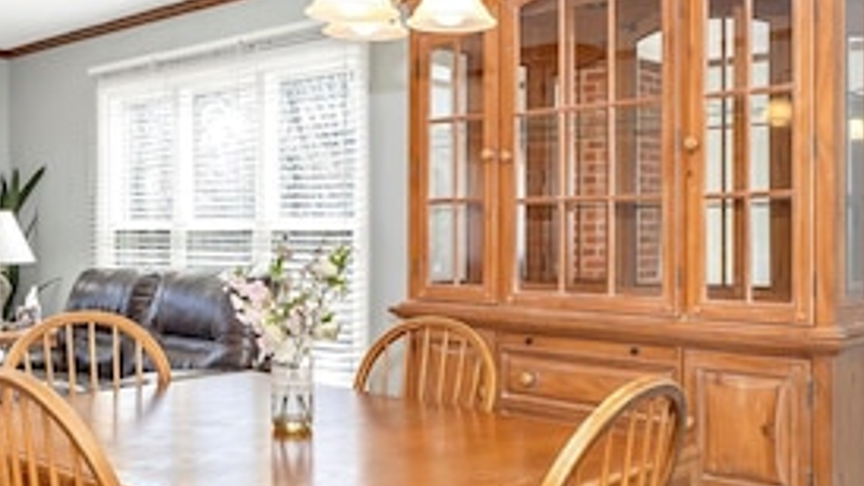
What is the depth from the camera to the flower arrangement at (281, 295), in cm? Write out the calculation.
Edges: (226, 284), (350, 284)
Actual size across the line of sight: about 27.7 cm
Apparent size = 350 - 226 = 124 px
Focal length: about 1030 px
Distance from the camera = focal length * actual size / apparent size = 1030 * 27.7 / 124 = 230.1 cm
